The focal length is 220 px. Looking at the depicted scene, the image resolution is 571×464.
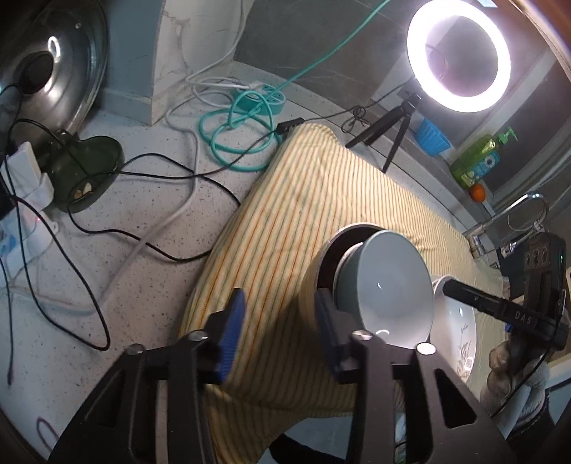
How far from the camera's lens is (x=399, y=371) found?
62 mm

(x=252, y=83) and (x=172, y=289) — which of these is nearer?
(x=172, y=289)

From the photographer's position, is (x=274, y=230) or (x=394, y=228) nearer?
(x=274, y=230)

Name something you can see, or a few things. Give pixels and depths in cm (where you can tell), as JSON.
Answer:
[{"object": "dark stand", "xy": [85, 171]}, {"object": "dark-lined metal bowl", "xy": [326, 257], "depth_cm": 16.8}, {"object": "green soap bottle", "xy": [479, 161]}, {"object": "tripod", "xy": [460, 53]}, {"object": "faucet", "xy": [505, 212]}, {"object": "grey bowl", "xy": [389, 286], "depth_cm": 15.5}]

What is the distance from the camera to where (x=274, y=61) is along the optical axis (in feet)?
1.345

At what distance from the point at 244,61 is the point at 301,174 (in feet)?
1.300

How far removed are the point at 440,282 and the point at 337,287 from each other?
0.200m

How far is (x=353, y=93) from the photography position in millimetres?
429

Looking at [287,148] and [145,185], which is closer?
[145,185]

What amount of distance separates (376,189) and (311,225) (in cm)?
18.0

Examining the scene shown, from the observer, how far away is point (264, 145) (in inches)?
13.59

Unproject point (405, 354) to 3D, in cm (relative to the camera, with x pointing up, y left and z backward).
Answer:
(-4.6, -4.8, -6.6)

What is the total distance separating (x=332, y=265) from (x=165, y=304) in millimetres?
167

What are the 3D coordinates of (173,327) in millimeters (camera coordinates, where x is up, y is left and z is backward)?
(-90, 107, -187)

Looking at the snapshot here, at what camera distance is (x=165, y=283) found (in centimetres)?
20.3

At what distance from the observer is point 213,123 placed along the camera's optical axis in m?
0.340

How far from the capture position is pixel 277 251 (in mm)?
236

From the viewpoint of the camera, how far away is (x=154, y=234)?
0.221 meters
